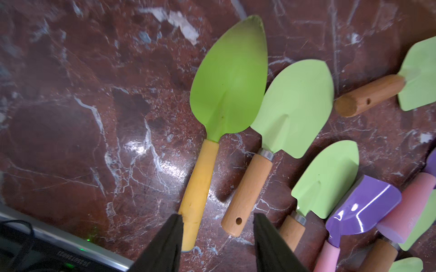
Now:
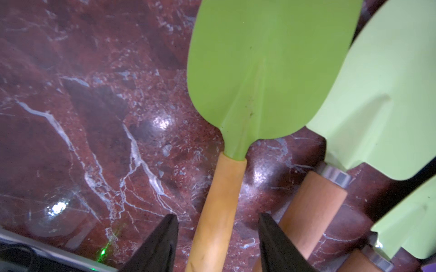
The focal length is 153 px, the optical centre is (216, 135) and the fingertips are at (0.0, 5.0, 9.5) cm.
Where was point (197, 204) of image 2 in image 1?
[185, 179]
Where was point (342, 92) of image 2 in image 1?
[266, 111]
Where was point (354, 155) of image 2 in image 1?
[275, 143]
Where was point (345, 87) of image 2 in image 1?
[267, 108]
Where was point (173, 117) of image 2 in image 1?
[177, 116]
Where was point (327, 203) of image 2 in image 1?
[262, 168]
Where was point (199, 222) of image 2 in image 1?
[188, 182]
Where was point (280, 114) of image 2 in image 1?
[237, 119]
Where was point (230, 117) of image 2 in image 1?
[211, 118]
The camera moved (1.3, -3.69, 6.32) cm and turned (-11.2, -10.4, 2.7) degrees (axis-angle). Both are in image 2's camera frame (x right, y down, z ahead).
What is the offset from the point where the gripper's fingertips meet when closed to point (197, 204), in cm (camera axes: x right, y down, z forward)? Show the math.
Match in image 1: (185, 179)
Lens distortion: small
Without the rotation = (185, 179) rotated by (11.2, 10.4, -2.7) degrees = (215, 148)
Disparity in y = 148 - 204 = -56 px
Pixels from centre = 148 - 135 = 13 px
Depth = (focal length * move down - pixels from centre * move ahead) / disparity = (153 * (-3.69) - 13 * 6.32) / (-56) = (-564.57 - 82.16) / (-56) = -646.73 / (-56) = 11.5 cm
Right of the camera ≈ -1.4 cm
Down from the camera ≈ 4.9 cm
From the fingertips = (right, down, depth) - fingertips = (-1.4, 4.9, 11.5) - (0.0, 5.0, 9.5) = (-1.4, -0.1, 2.0) cm
If I closed now, would that point be between the fingertips? no
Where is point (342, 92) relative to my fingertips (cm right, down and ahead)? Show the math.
Match in image 1: (266, 111)
Lens distortion: small
Without the rotation = (266, 111) rotated by (11.2, 10.4, -2.7) degrees = (301, 72)
Disparity in x = 301 - 342 = -41 px
Pixels from centre = 301 - 216 = 85 px
Depth = (focal length * move right - pixels from centre * move ahead) / disparity = (153 * 1.3 - 85 * 6.32) / (-41) = (198.9 - 537.2) / (-41) = -338.3 / (-41) = 8.3 cm
Right of the camera = (x - centre x) * depth / focal length = (342 - 216) * 8.3 / 153 = 6.8 cm
Down from the camera = (y - centre y) * depth / focal length = (92 - 135) * 8.3 / 153 = -2.3 cm
From the fingertips = (right, down, depth) - fingertips = (6.8, -2.3, 8.3) - (0.0, 5.0, 9.5) = (6.8, -7.3, -1.2) cm
If I closed now, would that point be between the fingertips? no
